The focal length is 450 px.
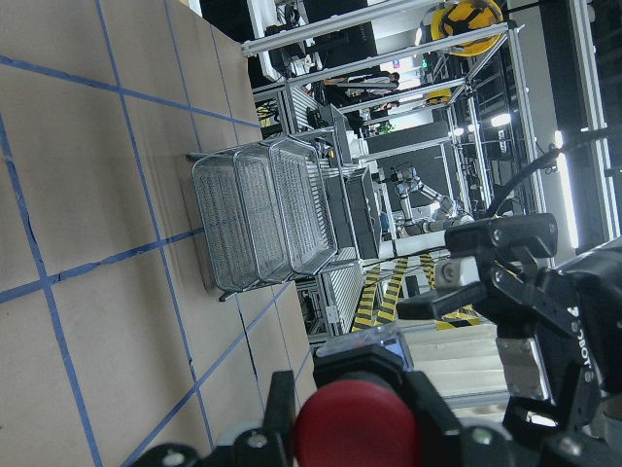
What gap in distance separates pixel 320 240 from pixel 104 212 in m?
0.640

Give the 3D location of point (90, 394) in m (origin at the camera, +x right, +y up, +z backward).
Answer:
(-0.252, -0.180, -0.509)

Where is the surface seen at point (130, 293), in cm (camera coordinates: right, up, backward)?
(-24.8, -7.9, -61.2)

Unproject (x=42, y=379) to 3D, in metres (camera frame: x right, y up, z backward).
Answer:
(-0.271, -0.145, -0.449)

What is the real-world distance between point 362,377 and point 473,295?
3.35 inches

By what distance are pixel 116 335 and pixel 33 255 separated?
0.151 metres

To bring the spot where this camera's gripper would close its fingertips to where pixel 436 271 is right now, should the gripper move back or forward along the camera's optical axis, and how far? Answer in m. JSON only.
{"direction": "forward", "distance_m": 0.052}

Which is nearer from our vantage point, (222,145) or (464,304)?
(464,304)

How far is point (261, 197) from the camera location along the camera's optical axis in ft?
2.951

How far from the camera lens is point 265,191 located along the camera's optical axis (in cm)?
91.1

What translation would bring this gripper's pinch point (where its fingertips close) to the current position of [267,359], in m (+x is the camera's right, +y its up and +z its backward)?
(-0.122, -0.238, -0.913)

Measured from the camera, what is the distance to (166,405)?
0.644 metres

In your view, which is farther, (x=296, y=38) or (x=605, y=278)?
(x=296, y=38)

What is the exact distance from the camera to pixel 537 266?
0.238 metres

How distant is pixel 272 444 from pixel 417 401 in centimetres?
4.4

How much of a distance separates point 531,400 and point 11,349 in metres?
0.440

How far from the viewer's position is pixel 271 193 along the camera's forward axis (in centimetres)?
92.6

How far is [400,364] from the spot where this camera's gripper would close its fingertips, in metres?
0.022

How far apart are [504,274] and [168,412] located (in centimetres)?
57.8

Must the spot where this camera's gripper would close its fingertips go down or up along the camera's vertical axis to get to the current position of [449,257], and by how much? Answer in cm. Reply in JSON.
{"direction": "up", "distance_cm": 4.7}

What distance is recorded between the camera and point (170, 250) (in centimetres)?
73.4

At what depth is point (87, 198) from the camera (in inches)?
22.18

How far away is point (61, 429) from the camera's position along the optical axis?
46.1cm

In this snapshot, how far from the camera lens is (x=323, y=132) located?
1.089m

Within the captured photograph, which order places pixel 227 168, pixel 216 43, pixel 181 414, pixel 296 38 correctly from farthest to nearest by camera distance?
pixel 296 38, pixel 216 43, pixel 227 168, pixel 181 414

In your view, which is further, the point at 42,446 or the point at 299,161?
the point at 299,161

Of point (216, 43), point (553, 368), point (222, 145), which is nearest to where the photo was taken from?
point (553, 368)
